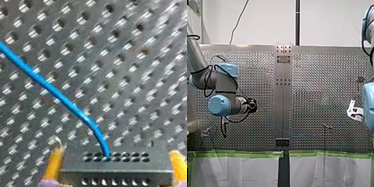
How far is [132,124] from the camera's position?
0.949ft

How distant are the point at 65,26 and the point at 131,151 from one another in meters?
0.162

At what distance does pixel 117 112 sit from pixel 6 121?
103mm

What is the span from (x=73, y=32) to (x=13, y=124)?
104 mm

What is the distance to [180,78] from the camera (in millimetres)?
270

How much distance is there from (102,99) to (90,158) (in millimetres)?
165

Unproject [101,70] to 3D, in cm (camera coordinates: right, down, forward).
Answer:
(0.7, -1.9, 26.9)

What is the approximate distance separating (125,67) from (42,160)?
127mm

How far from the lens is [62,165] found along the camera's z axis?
0.115 m

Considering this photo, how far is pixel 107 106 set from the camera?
28.6 centimetres

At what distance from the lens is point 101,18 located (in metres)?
0.251

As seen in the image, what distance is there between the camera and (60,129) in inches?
11.68

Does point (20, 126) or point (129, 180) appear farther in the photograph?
point (20, 126)

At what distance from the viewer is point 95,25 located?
9.99 inches

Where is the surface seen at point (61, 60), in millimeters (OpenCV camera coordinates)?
(-27, -28, 270)

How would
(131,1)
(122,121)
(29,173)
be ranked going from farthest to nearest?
(29,173) → (122,121) → (131,1)

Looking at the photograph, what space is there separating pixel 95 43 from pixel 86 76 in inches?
1.18

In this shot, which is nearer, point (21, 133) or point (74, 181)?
point (74, 181)

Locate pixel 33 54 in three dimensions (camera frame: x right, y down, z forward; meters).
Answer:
(-0.050, -0.032, 0.266)

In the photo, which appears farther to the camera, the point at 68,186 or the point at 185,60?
the point at 185,60

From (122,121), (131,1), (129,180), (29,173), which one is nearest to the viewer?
(129,180)

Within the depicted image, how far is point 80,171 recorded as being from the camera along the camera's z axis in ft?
0.364

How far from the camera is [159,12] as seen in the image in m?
0.248
